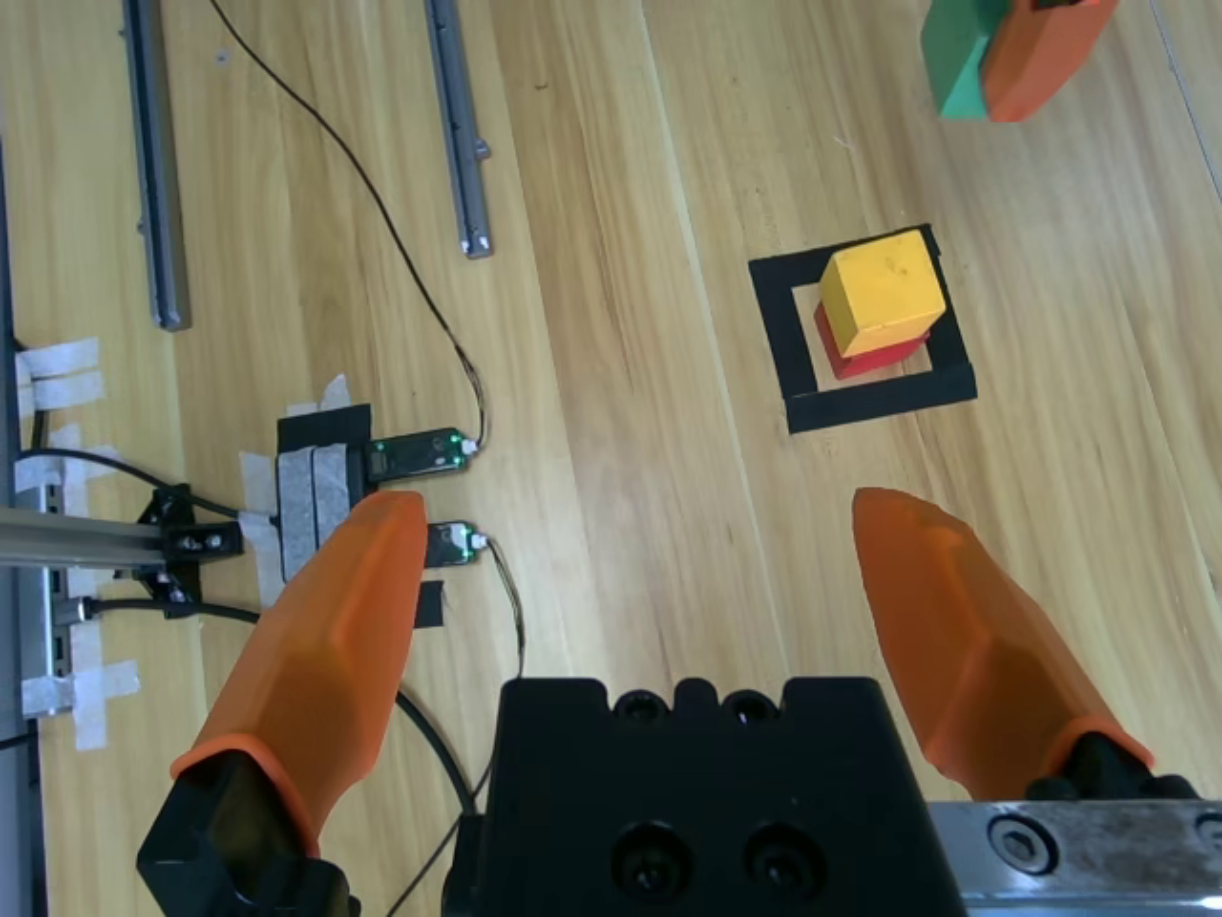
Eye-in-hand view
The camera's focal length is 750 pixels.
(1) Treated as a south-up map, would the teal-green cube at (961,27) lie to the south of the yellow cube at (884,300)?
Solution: yes
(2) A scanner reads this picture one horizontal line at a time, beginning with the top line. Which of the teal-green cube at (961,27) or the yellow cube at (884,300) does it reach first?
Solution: the teal-green cube
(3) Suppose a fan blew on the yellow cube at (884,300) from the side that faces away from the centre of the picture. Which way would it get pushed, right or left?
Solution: left
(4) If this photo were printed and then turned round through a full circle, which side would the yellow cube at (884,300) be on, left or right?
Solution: right
